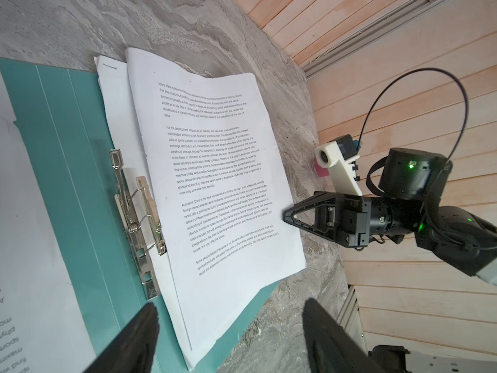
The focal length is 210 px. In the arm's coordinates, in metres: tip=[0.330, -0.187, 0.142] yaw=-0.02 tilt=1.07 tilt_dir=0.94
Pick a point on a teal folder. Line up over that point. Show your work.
Teal folder: pixel (56, 100)
Where the gripper would land: (116, 294)
Gap right in the image ≈ -0.071 m
Gap up in the image ≈ 0.140 m
Image right, in the arm's axes = (cos(yaw), sin(yaw)) = (cos(-0.02), sin(-0.02)) = (1.000, -0.020)
Image up, in the arm's axes = (-sin(yaw), cos(yaw)) = (0.020, 1.000)
Move = gap right × image right + gap up × image up = -0.071 × (1.000, -0.020) + 0.140 × (0.020, 1.000) = (-0.068, 0.141) m
Target = tip + move = (0.330, -0.187) + (-0.068, 0.141) = (0.262, -0.046) m
Length of the move = √((-0.068)² + 0.141²) = 0.157 m
Already lined up (within 0.02 m)? 0.157 ≥ 0.02, so no
